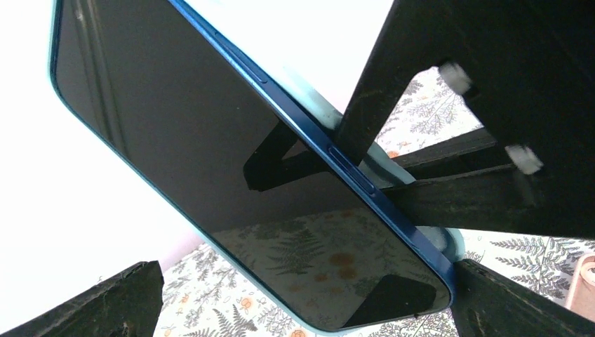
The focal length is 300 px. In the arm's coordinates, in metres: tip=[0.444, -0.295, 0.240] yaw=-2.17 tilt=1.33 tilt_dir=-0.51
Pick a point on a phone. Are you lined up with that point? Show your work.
Phone: at (172, 96)
Where the gripper would land if lowered straight down: (325, 307)
Error right in the picture ≈ -0.019 m
Error up in the picture ≈ 0.029 m
Picture right, in the arm's axes = (cos(yaw), sin(yaw)) = (cos(-2.17), sin(-2.17)) = (-0.564, -0.826)
Picture up, in the arm's axes = (-sin(yaw), cos(yaw)) = (0.826, -0.564)
Move = error right × picture right + error up × picture up = -0.019 × (-0.564, -0.826) + 0.029 × (0.826, -0.564) = (0.035, -0.001) m
New position = tip + move = (0.444, -0.295) + (0.035, -0.001) = (0.479, -0.296) m
Distance to move = √(0.035² + (-0.001)²) = 0.035 m
Lined up (within 0.02 m)? 0.035 ≥ 0.02, so no
